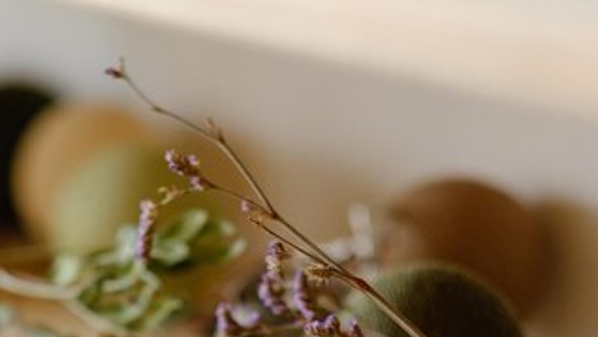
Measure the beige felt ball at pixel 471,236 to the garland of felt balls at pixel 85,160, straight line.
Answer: It's about 20.8 cm.
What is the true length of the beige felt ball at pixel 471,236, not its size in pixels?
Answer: 5.9 cm.
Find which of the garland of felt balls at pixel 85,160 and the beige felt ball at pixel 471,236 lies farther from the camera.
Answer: the garland of felt balls
